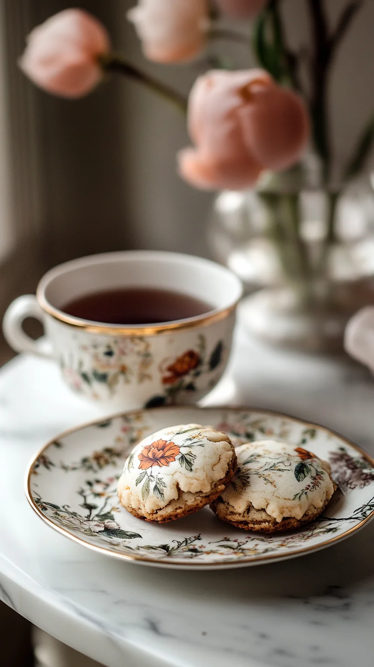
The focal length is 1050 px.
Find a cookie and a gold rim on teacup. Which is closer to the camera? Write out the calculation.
Cookie: pixel (274, 488), depth ≈ 42.8 cm
Gold rim on teacup: pixel (134, 328), depth ≈ 51.2 cm
Depths: 42.8 < 51.2
Answer: cookie
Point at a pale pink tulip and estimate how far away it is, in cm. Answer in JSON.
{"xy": [242, 129], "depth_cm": 52.4}
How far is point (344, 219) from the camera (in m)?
0.609
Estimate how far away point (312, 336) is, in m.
0.616
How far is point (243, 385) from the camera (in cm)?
59.5
